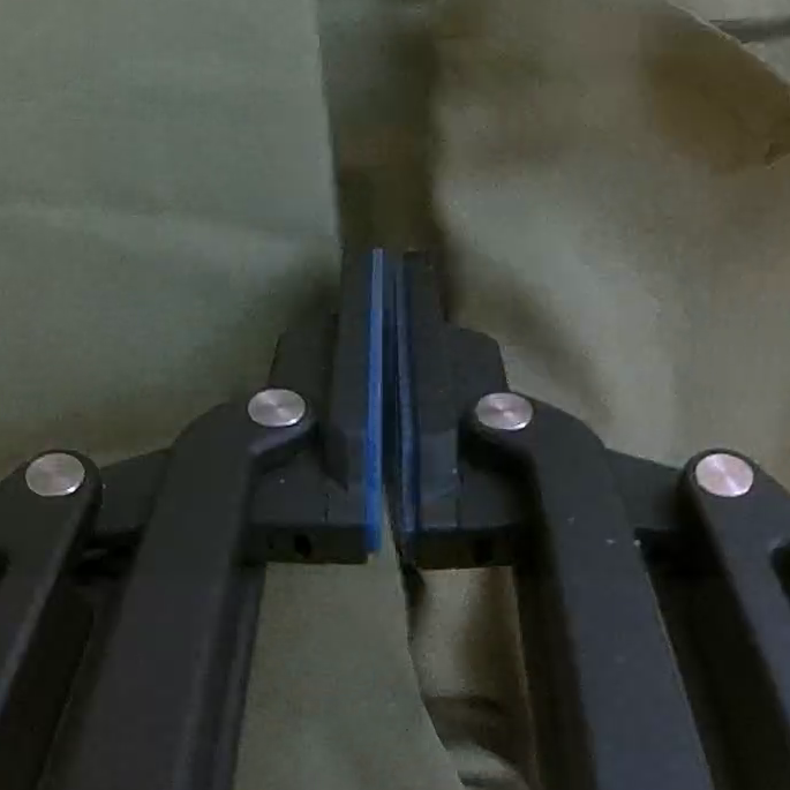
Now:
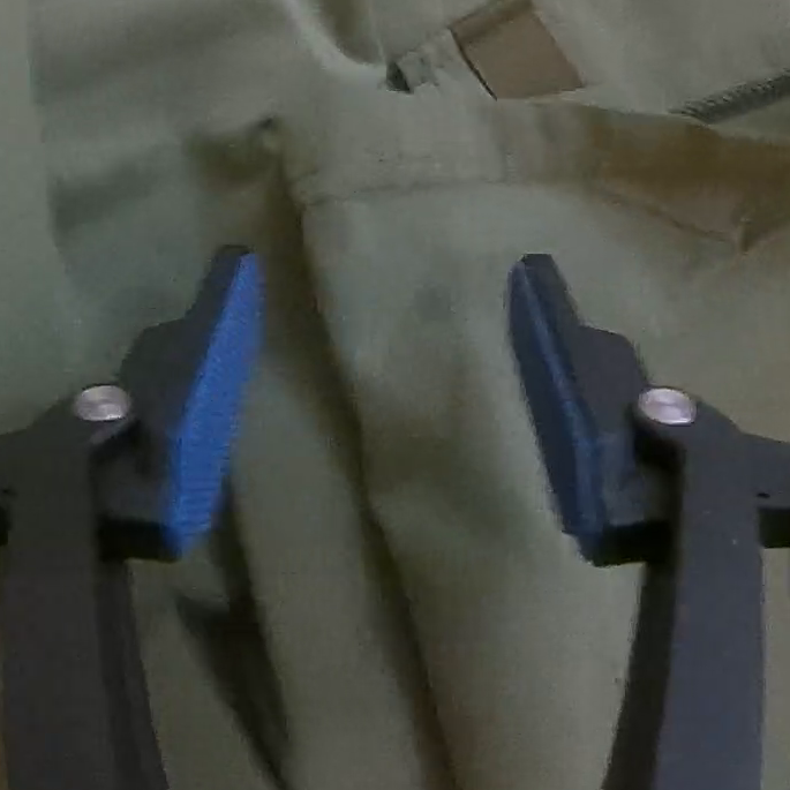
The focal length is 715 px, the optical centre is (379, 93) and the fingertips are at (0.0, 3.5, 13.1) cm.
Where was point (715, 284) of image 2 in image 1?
[742, 185]
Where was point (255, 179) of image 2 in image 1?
[423, 1]
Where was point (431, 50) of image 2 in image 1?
out of view
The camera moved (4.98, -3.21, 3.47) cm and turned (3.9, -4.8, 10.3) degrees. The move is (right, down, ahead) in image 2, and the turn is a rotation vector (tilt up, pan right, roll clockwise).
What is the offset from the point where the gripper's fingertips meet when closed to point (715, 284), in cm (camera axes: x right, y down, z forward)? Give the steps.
In image 1: (742, 185)
Lens distortion: too large to triangulate
Depth by eye ≈ 16.5 cm
Right of the camera ≈ 8.7 cm
Down from the camera ≈ 4.9 cm
From the fingertips = (right, down, depth) − fingertips = (8.7, 4.9, 16.5) − (0.0, 3.5, 13.1) = (8.7, 1.4, 3.4) cm
Would closing now pinch that exact spot? no
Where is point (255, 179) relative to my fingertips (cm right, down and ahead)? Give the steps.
In image 1: (423, 1)
Lens distortion: small
Corrected for the turn = (423, 1) rotated by (-3.9, 4.8, -10.3) degrees = (470, 38)
Parallax in x = 470 − 255 = 215 px
Pixels from centre = 470 − 379 = 91 px
Depth = (focal length × move right − pixels from centre × move ahead) / parallax = (715 × 4.98 − 91 × 3.47) / 215 = (3560.7 − 315.77) / 215 = 3244.93 / 215 = 15.1 cm
Right of the camera = (x − centre x) × depth / focal length = (255 − 379) × 15.1 / 715 = -2.6 cm
Down from the camera = (y − centre y) × depth / focal length = (179 − 93) × 15.1 / 715 = 1.8 cm
From the fingertips = (right, down, depth) − fingertips = (-2.6, 1.8, 15.1) − (0.0, 3.5, 13.1) = (-2.6, -1.7, 2.0) cm
Would closing now pinch that exact spot? no
